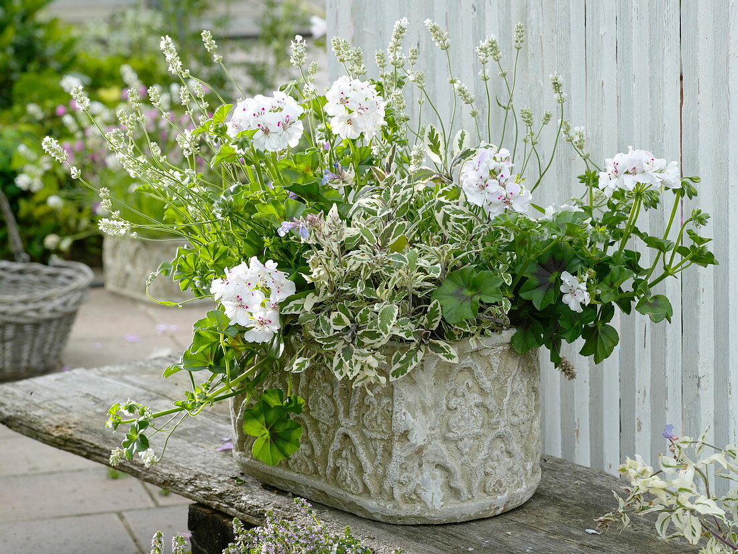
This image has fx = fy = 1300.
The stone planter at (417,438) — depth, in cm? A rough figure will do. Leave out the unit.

151

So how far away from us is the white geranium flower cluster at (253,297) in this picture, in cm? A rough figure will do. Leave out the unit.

144

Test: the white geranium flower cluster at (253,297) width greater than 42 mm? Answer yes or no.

yes

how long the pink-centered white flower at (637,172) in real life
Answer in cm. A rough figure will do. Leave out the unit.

9

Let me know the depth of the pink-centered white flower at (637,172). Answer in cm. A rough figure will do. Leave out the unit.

146

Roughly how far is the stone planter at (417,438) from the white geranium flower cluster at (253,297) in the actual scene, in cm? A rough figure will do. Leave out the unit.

26

